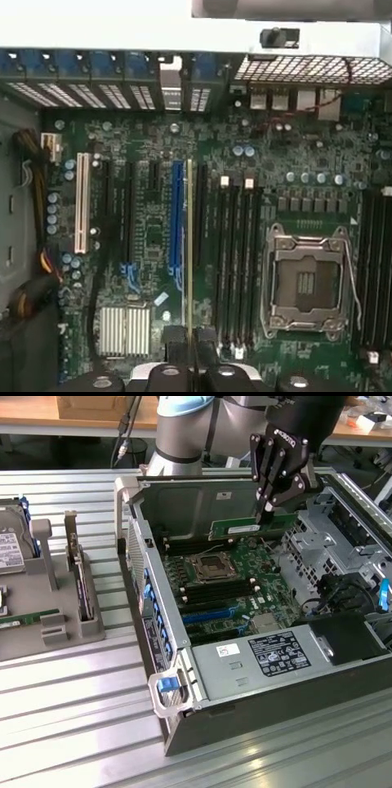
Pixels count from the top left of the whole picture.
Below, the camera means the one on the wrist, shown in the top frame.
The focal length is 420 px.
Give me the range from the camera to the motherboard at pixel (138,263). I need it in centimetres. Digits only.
36.6
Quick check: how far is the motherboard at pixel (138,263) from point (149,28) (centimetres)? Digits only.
21.4
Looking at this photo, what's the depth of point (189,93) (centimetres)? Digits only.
29.0
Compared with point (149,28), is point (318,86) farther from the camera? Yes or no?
yes
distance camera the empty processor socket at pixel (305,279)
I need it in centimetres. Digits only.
36.8
